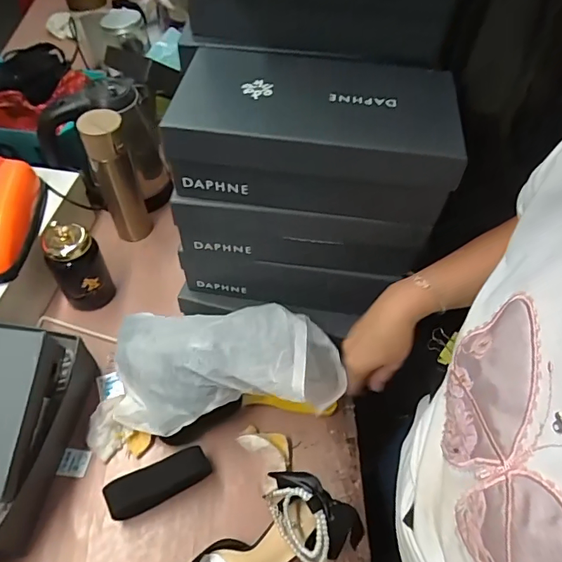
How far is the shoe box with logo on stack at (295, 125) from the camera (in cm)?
51.8
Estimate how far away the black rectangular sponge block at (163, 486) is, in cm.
57.4
